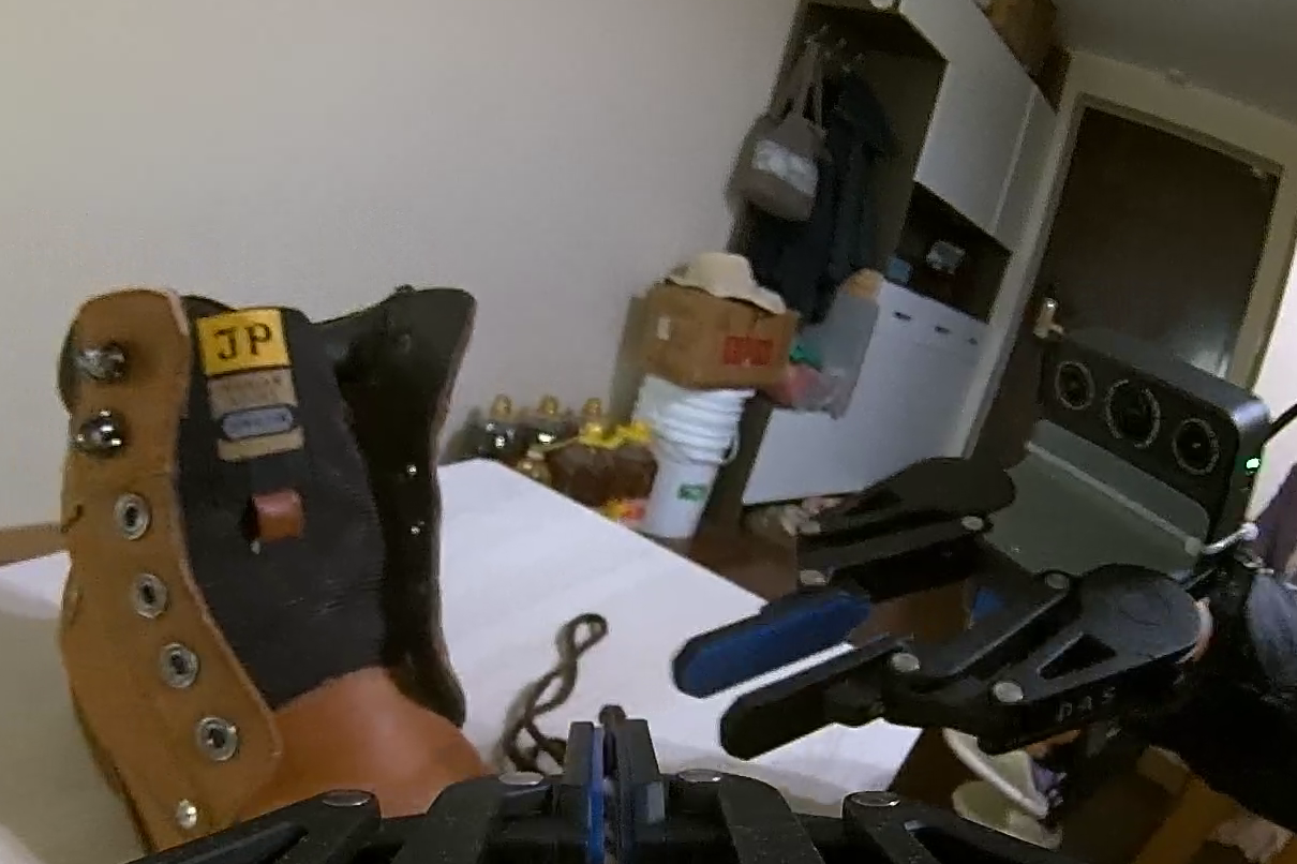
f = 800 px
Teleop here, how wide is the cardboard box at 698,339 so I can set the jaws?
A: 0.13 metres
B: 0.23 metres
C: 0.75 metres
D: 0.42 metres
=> B: 0.23 metres
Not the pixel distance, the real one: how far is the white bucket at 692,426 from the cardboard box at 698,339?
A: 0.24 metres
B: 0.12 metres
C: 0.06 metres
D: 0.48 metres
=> A: 0.24 metres
